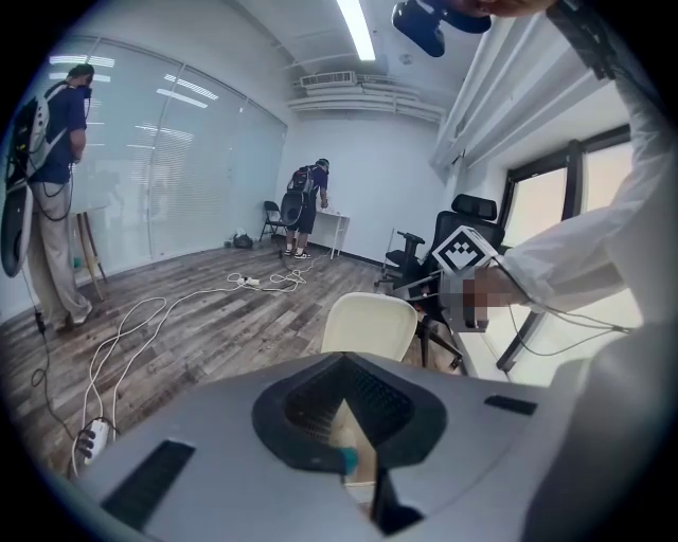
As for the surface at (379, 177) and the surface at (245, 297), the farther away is the surface at (379, 177).
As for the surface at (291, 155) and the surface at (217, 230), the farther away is the surface at (291, 155).
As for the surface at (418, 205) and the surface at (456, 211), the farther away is the surface at (418, 205).
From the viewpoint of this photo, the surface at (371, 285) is 2.03 m away.
